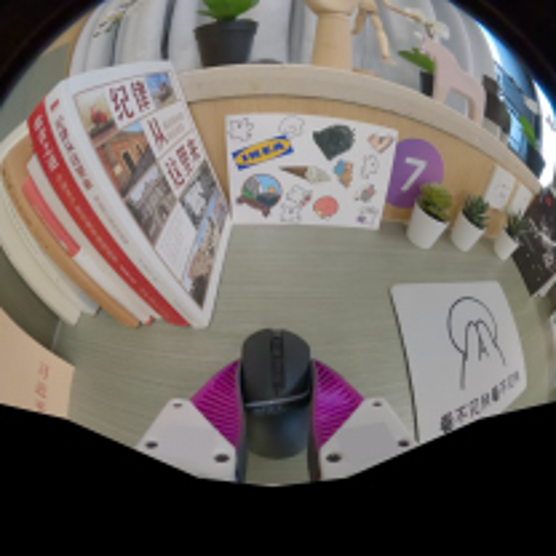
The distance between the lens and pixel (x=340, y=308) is 9.2 in.
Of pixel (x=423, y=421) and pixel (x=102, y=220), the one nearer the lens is pixel (x=102, y=220).
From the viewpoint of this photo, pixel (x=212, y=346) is 8.1 in away.
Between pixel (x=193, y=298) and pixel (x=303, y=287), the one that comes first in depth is pixel (x=193, y=298).
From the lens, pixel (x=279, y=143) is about 9.2 in away.
